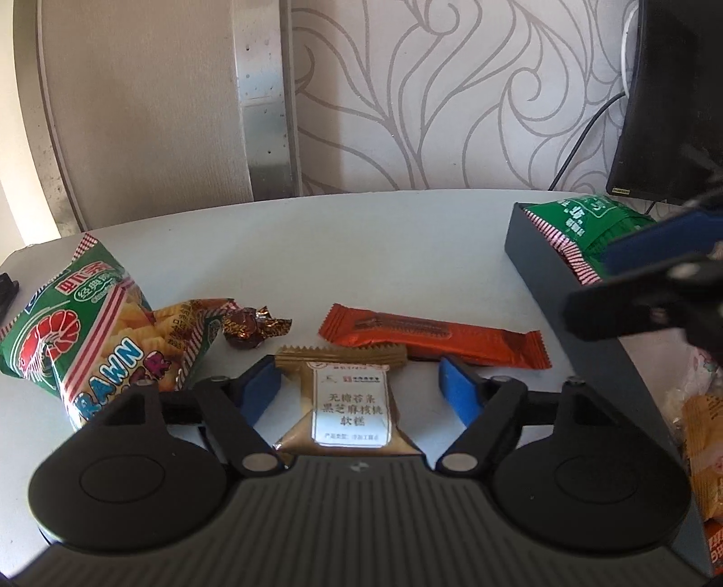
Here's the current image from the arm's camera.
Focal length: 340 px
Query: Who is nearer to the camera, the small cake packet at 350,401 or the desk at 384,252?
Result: small cake packet
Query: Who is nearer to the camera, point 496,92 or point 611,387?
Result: point 611,387
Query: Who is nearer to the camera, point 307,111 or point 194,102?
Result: point 194,102
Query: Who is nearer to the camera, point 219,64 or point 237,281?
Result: point 237,281
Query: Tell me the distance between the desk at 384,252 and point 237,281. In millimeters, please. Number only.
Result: 107
